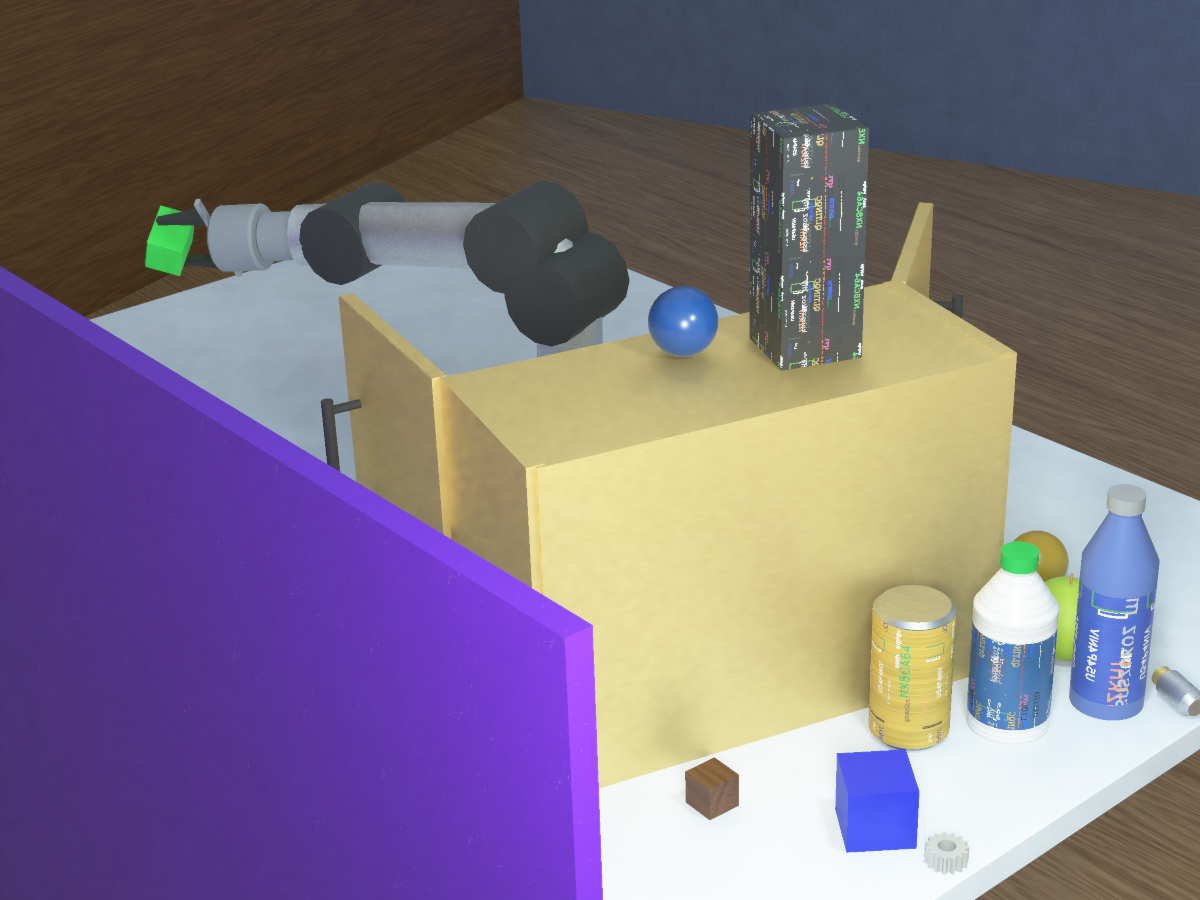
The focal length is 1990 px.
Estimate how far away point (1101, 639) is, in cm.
161.8
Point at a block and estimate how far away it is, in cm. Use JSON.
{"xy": [168, 245], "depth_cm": 226.1}
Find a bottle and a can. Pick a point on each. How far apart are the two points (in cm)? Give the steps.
Bottle: at (1115, 611), depth: about 160.2 cm
Can: at (911, 667), depth: about 157.9 cm
Gap across the image: about 17.3 cm
Depth gap = 160.2 - 157.9 = 2.3 cm
Distance = sqrt(gap across the image^2 + depth gap^2) = sqrt(17.3^2 + 2.3^2) = 17.5 cm
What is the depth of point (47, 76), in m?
4.24
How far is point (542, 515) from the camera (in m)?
1.46
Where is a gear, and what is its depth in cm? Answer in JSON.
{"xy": [946, 853], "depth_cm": 148.0}
